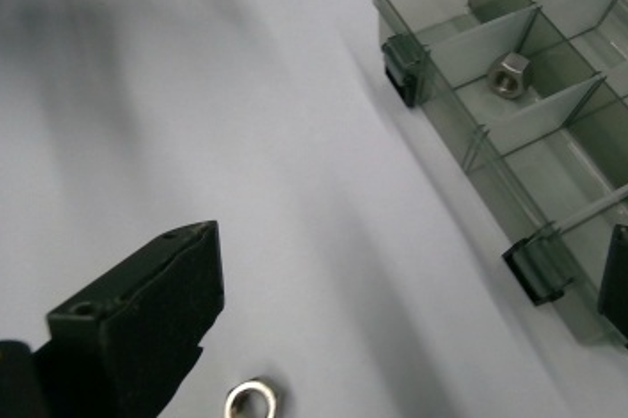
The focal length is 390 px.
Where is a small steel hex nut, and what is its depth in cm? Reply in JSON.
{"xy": [509, 75], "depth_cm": 20.2}
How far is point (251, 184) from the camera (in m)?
0.198
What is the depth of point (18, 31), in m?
0.241
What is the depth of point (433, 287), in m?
0.177
